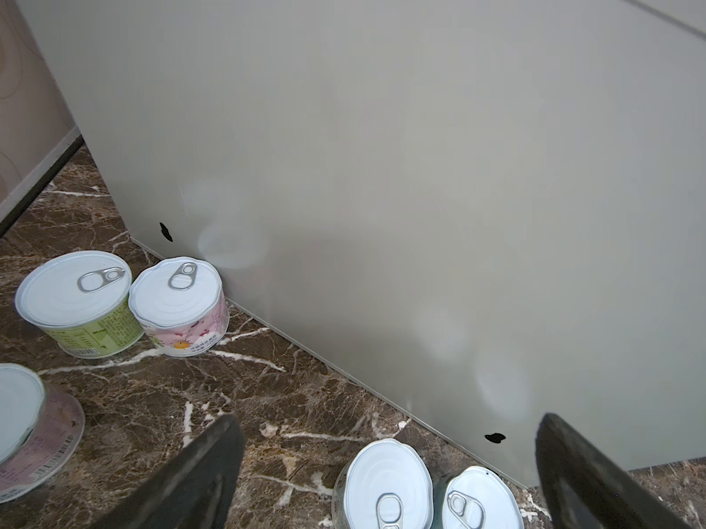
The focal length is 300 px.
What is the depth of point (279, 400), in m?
0.31
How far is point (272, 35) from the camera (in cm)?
13.9
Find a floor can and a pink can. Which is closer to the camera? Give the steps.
Floor can: pixel (475, 500), depth ≈ 25.0 cm
Pink can: pixel (177, 302), depth ≈ 27.9 cm
Depths: 25.0 < 27.9
Closer to the camera: floor can
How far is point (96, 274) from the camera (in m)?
0.27
